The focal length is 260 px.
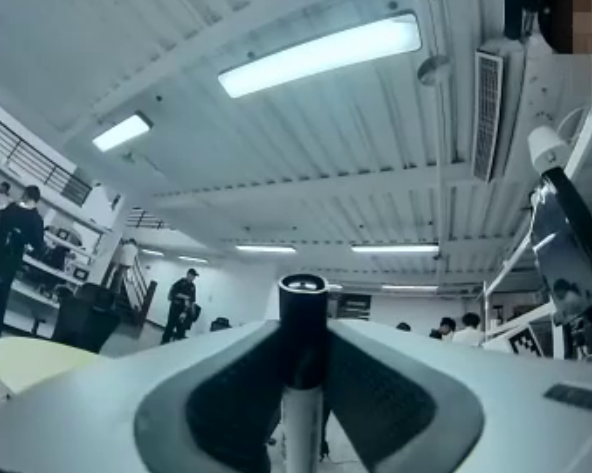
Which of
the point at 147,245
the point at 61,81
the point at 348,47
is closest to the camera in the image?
the point at 348,47

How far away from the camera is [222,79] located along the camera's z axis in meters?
1.423

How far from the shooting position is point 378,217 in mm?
3645

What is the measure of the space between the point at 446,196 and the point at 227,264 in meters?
5.211

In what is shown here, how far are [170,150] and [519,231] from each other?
4704 mm

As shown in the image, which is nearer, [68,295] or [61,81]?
[68,295]

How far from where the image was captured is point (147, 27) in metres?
1.421

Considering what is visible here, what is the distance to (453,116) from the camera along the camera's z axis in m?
1.778

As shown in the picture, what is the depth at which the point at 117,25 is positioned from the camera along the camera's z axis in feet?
4.589

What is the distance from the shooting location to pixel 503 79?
3.706 feet

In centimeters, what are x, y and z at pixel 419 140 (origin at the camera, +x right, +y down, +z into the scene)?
(110.7, -81.9, 210.1)

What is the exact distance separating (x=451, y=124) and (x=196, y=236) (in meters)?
5.116

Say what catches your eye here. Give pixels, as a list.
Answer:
- marker (296, 418)

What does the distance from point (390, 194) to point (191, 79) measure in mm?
2475

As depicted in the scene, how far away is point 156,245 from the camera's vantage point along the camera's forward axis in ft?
21.806

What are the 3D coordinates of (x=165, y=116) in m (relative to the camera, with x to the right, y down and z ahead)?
(-1.383, -1.220, 2.385)

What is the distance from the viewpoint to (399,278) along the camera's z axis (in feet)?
20.119
